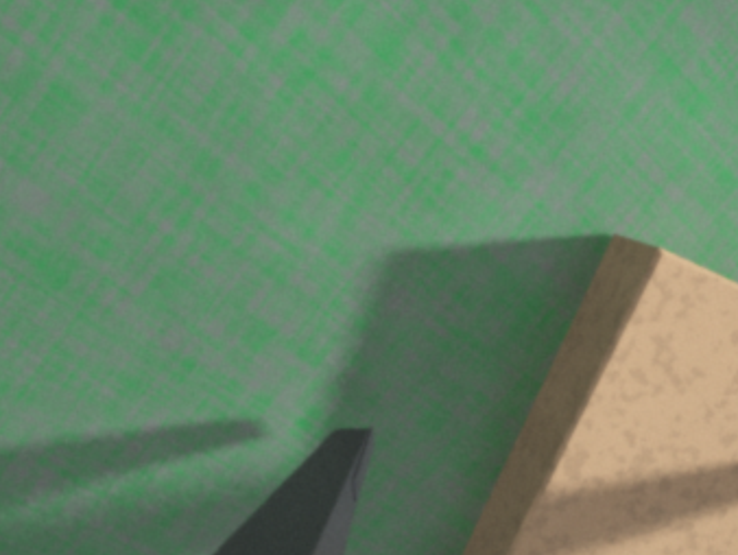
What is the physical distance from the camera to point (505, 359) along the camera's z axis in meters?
0.12

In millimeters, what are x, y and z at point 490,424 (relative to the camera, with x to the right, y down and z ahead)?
(27, 33, 121)

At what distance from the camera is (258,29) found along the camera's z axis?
111mm

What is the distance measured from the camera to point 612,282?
10.3 cm

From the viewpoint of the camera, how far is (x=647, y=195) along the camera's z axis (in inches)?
4.36

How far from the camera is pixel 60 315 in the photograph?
123 mm

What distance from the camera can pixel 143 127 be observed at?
4.55 inches

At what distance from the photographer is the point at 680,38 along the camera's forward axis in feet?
0.35

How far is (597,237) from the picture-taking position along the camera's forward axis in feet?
0.37

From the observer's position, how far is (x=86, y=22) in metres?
0.11
